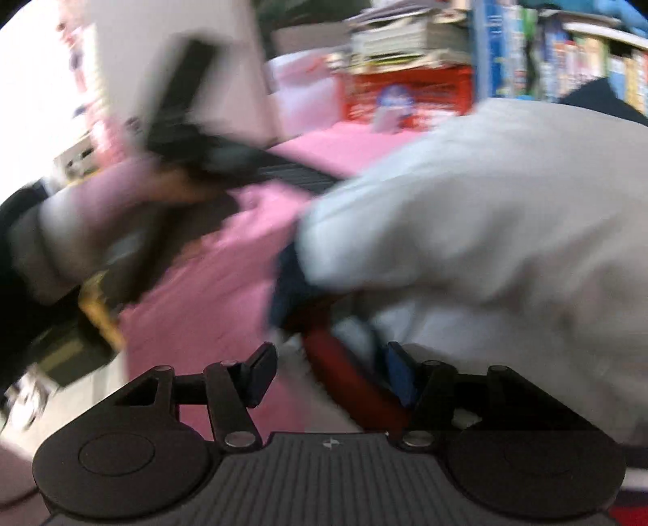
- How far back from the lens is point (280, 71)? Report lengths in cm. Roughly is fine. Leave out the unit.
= 56
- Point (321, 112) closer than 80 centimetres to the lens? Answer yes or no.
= Yes.
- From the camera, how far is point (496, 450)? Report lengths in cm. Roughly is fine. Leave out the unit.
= 5
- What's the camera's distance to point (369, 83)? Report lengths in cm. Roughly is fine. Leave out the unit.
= 54
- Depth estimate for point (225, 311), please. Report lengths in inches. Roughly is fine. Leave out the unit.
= 8
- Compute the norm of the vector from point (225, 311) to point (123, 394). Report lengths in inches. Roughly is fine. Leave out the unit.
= 5
